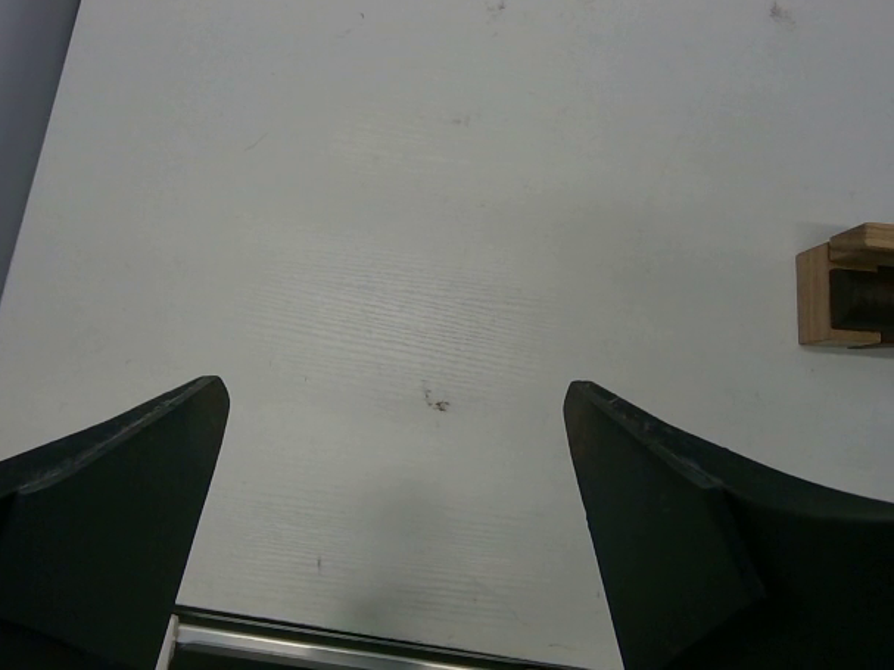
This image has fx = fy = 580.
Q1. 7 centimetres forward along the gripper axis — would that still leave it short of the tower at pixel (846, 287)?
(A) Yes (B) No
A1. (A)

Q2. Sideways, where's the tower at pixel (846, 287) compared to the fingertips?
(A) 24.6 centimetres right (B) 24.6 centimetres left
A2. (A)

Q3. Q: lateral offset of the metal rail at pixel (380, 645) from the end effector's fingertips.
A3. 1.5 centimetres left

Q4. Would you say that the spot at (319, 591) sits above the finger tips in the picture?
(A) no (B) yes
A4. (A)

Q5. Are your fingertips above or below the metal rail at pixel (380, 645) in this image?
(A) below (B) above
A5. (B)

